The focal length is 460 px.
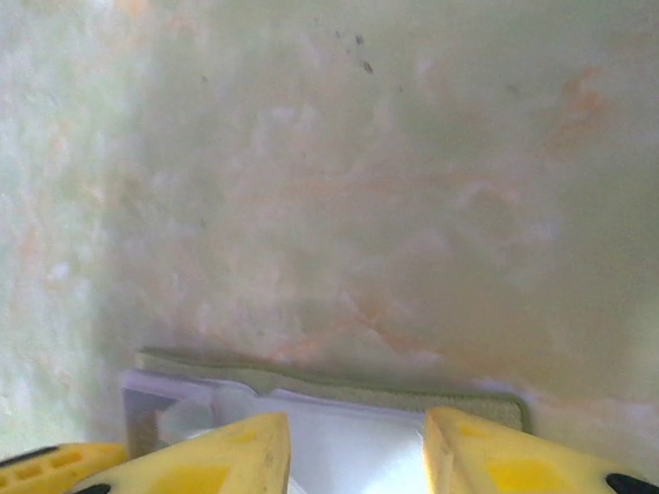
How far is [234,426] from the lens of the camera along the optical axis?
8.4 cm

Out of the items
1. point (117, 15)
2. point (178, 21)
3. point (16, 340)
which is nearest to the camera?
point (178, 21)

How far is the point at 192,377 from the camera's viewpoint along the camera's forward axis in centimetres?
16.4

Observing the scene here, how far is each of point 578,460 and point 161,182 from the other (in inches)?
6.19

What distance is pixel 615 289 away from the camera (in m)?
0.08

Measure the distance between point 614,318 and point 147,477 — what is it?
0.270ft

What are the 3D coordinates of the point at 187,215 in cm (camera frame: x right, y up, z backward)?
(-5.0, 1.1, -16.4)

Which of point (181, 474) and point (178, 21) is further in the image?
point (178, 21)

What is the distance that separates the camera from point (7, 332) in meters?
0.31

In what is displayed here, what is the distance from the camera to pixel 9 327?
0.30 m

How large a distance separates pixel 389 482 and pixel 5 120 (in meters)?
0.30

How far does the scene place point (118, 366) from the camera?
206 mm

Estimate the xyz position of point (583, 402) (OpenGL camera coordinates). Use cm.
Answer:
(4.9, -3.0, -8.4)

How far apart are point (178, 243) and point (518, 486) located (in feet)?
0.45

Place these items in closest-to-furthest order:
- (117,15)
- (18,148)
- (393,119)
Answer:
(393,119) → (117,15) → (18,148)

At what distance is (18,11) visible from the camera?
0.826ft

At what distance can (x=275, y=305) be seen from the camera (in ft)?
0.45

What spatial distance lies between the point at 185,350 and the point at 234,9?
4.64 inches

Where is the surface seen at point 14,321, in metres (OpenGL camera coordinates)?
(-0.201, -0.048, -0.295)

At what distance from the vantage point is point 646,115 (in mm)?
75

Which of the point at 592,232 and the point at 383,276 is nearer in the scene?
the point at 592,232

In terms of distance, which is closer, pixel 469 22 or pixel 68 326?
pixel 469 22
